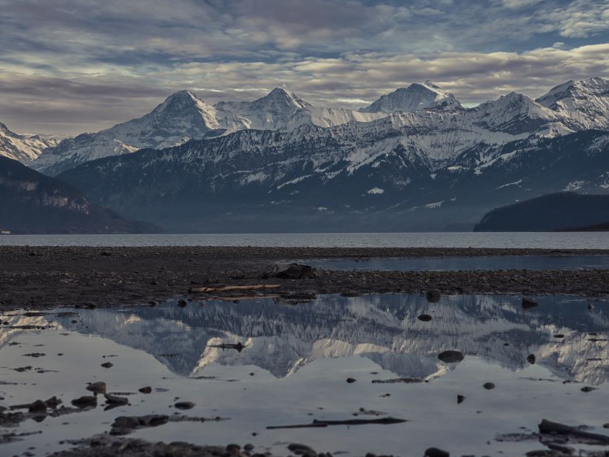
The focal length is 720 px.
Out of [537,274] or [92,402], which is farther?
[537,274]

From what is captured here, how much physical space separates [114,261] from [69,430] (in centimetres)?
6397

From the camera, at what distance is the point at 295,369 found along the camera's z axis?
728 inches

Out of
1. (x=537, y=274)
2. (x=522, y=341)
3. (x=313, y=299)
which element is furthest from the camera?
(x=537, y=274)

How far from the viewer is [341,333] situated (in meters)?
24.5

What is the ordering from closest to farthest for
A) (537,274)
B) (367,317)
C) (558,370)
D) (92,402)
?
1. (92,402)
2. (558,370)
3. (367,317)
4. (537,274)

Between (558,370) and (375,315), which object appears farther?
(375,315)

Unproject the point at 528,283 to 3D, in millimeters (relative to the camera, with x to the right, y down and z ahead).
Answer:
(14557, 3586, 45965)

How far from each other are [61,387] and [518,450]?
10141mm

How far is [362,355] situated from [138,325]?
9738mm

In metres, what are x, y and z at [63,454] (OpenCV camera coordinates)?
(-3.69, 3.47, 11.13)

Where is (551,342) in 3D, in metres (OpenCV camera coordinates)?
(7.79, 3.59, 22.27)

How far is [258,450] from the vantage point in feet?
37.1

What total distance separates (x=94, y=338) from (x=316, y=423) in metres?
12.6

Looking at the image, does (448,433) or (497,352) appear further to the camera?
(497,352)

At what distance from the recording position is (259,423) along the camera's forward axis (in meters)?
13.0

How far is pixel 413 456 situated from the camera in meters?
10.9

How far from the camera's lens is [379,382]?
16668 mm

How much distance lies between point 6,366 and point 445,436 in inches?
472

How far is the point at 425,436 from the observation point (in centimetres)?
1198

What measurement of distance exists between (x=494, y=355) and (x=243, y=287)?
70.0ft

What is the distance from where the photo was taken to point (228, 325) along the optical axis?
2679cm

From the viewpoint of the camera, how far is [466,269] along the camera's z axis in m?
65.3
